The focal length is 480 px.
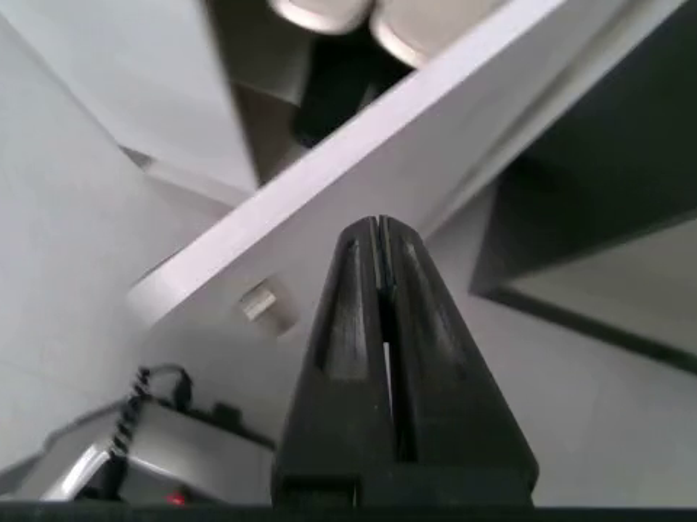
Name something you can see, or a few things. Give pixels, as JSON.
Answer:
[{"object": "door panel", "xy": [465, 123]}]

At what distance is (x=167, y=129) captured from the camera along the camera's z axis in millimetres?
738

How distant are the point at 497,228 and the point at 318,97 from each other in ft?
1.73

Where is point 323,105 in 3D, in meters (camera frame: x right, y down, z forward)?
(-0.032, -0.194, 0.587)

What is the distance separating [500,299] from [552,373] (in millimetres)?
197

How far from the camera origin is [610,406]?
1028mm

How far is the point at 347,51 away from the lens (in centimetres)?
57.8

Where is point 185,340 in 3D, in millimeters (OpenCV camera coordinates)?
(-345, 167, 999)

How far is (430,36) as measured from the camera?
37.0 centimetres

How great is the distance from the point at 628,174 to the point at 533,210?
25.4 cm

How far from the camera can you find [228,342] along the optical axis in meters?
1.01

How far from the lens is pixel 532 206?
0.81 meters

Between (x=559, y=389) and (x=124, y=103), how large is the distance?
99.9cm

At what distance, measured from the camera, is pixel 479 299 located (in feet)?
3.43

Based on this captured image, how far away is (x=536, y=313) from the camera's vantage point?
3.417 ft
